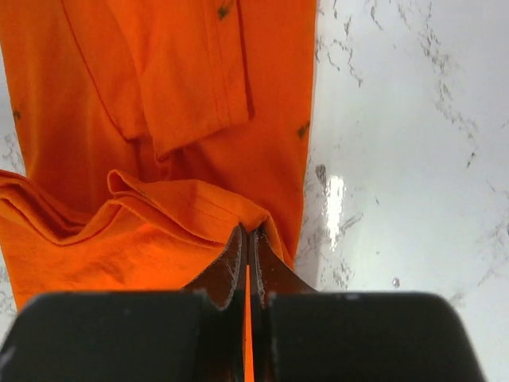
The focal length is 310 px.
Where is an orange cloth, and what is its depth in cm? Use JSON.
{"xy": [161, 111], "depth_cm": 19.6}
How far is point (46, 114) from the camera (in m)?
0.210
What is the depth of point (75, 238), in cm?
19.1
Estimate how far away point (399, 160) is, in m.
0.200
